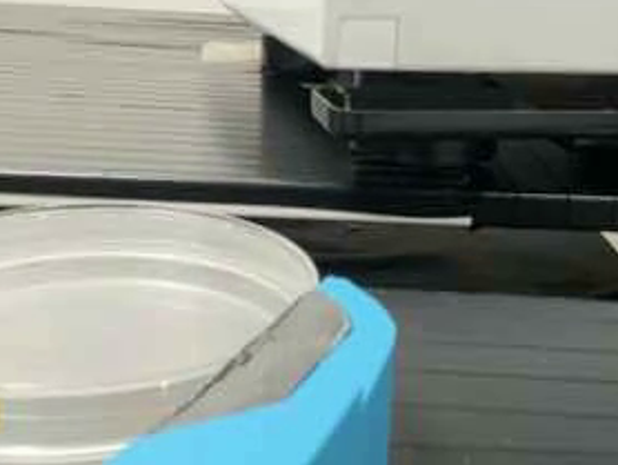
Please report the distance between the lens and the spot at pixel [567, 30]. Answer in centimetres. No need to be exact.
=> 36
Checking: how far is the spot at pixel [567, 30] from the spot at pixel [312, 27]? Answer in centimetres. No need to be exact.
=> 9
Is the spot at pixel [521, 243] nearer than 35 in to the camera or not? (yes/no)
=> yes
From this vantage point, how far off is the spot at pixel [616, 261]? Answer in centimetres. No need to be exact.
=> 39
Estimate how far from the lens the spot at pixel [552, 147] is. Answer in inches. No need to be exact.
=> 17
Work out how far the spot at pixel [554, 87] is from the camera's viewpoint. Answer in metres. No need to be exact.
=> 0.38
